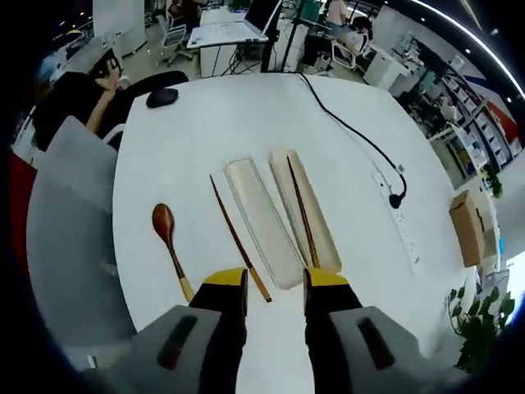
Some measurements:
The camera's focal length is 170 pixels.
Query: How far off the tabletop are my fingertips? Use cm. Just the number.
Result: 13.6
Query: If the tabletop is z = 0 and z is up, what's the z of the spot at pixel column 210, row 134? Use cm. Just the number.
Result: 0.0
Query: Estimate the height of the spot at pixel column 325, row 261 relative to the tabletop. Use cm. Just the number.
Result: 1.9
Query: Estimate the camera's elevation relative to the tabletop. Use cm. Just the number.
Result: 27.1
